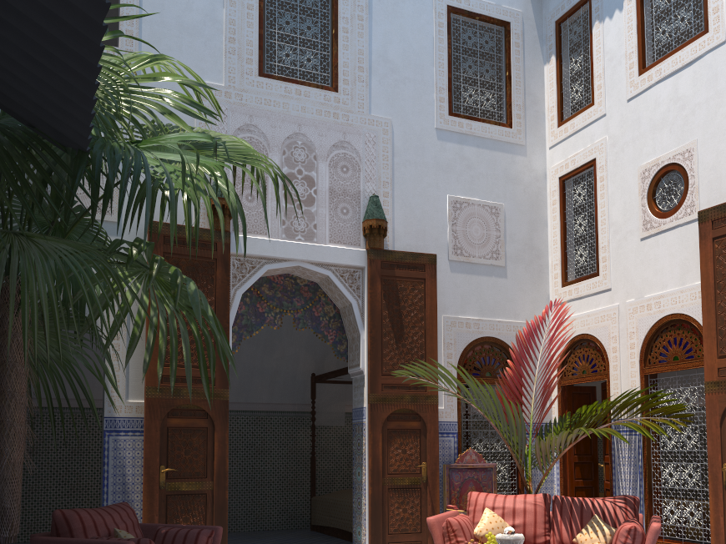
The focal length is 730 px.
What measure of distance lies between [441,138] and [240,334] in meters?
2.36

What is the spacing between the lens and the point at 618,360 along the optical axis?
557cm

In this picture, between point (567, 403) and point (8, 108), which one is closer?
point (8, 108)

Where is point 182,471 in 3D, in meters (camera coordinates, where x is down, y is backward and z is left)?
(1.34, -4.82, 1.23)

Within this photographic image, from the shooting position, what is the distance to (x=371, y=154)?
6.06 m

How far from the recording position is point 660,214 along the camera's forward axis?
541 cm

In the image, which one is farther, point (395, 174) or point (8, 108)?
point (395, 174)

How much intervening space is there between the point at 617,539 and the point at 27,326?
3218 mm

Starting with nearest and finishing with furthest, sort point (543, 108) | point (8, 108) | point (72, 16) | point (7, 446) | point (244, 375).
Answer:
point (72, 16)
point (8, 108)
point (7, 446)
point (543, 108)
point (244, 375)

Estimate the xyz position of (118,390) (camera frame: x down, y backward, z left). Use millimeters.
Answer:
(789, -4873, 1643)

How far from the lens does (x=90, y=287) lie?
284 centimetres

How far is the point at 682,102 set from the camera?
538 cm

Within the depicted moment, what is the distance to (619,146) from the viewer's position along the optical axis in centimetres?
591

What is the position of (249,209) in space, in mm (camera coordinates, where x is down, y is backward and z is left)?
(-445, -5541, 832)

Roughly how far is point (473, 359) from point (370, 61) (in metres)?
2.54

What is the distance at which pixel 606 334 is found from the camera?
574cm

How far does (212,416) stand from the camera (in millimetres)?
4990

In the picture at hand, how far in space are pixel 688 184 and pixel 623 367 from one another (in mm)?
1377

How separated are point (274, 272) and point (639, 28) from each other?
3.32 m

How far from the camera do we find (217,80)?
568 centimetres

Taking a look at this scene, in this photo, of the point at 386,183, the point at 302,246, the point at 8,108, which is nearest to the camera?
the point at 8,108

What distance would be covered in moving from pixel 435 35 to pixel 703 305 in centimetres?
324

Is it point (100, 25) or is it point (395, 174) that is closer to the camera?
point (100, 25)
